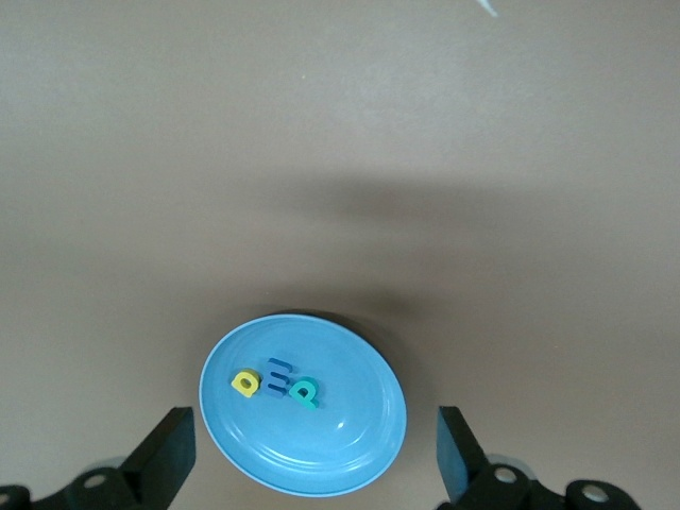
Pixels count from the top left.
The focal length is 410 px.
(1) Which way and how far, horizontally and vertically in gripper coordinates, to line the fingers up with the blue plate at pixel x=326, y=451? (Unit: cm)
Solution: 1 centimetre to the left; 15 centimetres down.
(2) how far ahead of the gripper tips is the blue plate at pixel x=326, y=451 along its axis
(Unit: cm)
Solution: ~23 centimetres.
